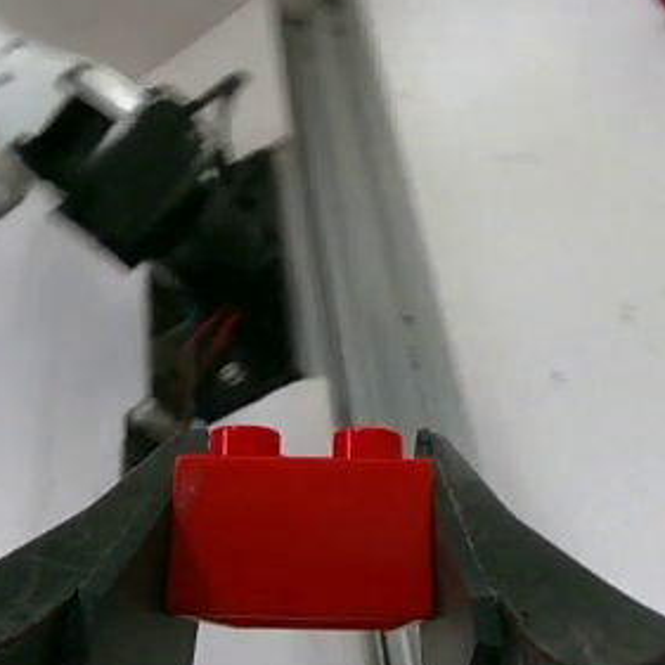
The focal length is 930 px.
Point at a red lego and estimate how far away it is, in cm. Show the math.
Location: (287, 543)
Opposite edges: (300, 460), (300, 628)
Apparent span = 628 - 460 = 168 px
Actual span ~ 1.9 cm
Distance from the camera = focal length * actual span / apparent span = 930 * 1.9 / 168 = 10.5 cm
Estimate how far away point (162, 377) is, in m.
0.568
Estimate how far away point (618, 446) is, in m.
0.371
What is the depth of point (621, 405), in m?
0.379
